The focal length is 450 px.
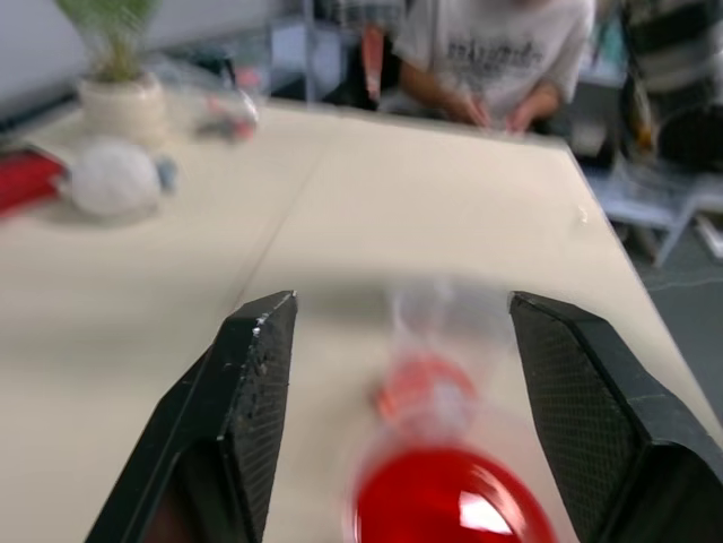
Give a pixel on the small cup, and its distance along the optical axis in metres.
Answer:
(423, 390), 0.302 metres

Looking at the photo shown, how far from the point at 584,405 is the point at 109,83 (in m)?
0.64

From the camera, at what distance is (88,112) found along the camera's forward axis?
54.3cm

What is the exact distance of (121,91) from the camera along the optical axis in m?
0.54

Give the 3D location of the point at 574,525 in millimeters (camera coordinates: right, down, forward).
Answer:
(36, 42, 73)

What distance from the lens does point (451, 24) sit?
3.630 ft

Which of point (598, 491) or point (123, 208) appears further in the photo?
point (123, 208)

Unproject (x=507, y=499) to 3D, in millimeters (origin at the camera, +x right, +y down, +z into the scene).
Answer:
(65, 100, 194)

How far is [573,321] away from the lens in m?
0.08

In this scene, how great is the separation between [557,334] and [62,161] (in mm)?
615

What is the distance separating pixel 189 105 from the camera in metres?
0.66

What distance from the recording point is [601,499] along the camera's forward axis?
66mm

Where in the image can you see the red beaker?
[452, 511]

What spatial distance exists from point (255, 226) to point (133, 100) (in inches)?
9.58

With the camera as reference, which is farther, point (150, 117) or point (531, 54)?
point (531, 54)

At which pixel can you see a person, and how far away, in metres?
(498, 51), 1.118 metres

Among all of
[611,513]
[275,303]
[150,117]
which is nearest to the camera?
[611,513]

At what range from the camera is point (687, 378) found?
366 millimetres

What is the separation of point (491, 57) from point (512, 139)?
46.3cm

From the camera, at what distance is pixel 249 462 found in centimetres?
6.5
